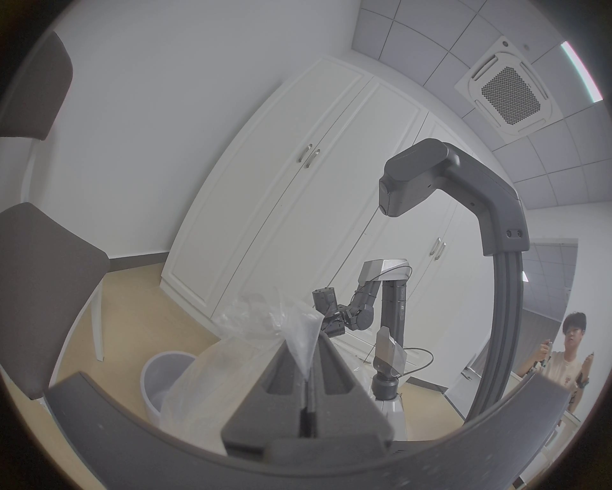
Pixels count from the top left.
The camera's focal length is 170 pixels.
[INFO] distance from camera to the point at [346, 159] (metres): 0.709
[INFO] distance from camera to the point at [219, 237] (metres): 0.745
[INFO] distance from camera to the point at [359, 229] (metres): 0.720
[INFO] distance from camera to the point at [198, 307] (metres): 0.763
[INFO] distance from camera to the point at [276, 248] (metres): 0.739
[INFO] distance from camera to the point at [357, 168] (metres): 0.709
